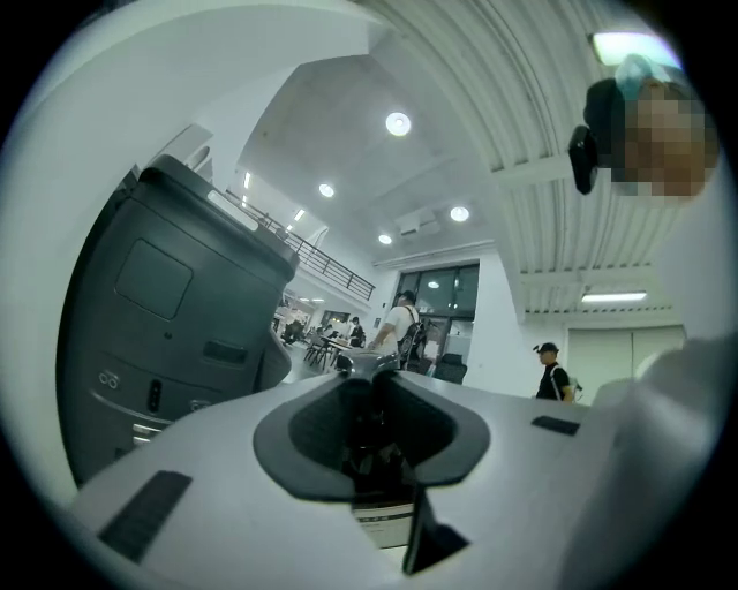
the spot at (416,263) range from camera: 604.9cm
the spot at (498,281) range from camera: 386.1cm
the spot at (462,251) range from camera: 495.4cm
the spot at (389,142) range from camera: 316.7cm
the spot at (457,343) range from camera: 426.8cm
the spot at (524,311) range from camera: 287.8cm
